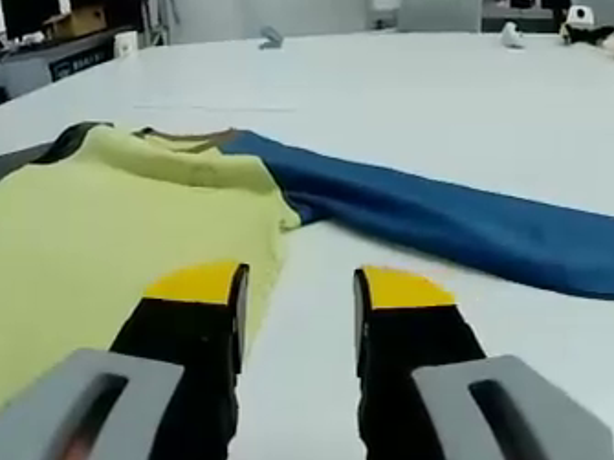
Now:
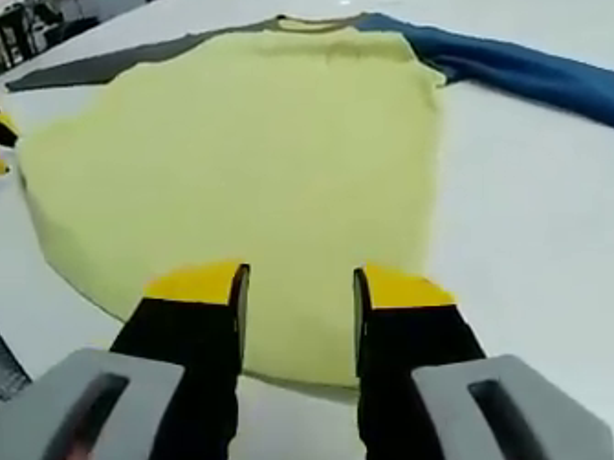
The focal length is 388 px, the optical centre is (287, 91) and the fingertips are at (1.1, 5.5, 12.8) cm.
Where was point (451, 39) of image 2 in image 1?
[317, 165]
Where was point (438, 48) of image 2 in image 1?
[296, 181]
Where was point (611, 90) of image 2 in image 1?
[493, 228]
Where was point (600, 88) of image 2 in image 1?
[479, 228]
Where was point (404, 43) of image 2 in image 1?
[263, 171]
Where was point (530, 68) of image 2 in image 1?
[397, 208]
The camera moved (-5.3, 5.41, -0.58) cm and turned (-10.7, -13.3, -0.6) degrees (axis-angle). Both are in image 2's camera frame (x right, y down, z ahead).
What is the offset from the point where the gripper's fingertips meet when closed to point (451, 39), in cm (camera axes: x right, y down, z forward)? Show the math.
In image 1: (317, 165)
Lens distortion: too large to triangulate
Depth ≈ 33.2 cm
Right of the camera ≈ 15.1 cm
Down from the camera ≈ -4.8 cm
From the fingertips = (right, down, depth) - fingertips = (15.1, -4.8, 33.2) - (1.1, 5.5, 12.8) = (14.0, -10.3, 20.4) cm
Between the fingers? no
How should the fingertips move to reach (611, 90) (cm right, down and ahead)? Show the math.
In image 1: (493, 228)
Lens distortion: too large to triangulate
Depth ≈ 22.2 cm
Right of the camera ≈ 25.0 cm
Down from the camera ≈ -0.1 cm
From the fingertips = (right, down, depth) - fingertips = (25.0, -0.1, 22.2) - (1.1, 5.5, 12.8) = (23.9, -5.6, 9.4) cm
Between the fingers? no
